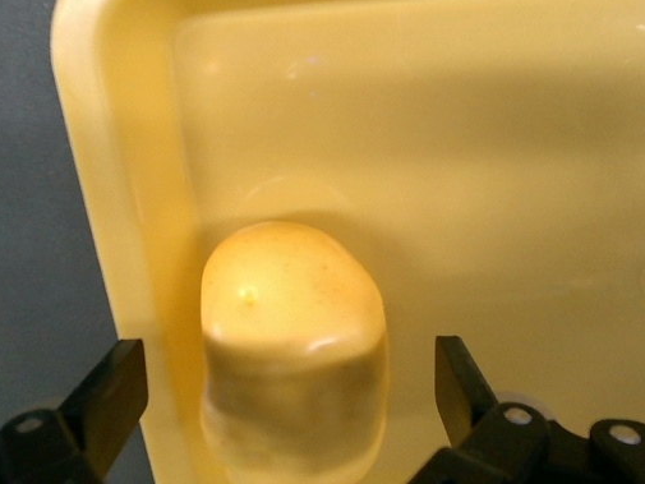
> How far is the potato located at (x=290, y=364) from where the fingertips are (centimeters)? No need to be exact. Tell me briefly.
The potato located at (x=290, y=364) lies roughly 2 cm from the fingertips.
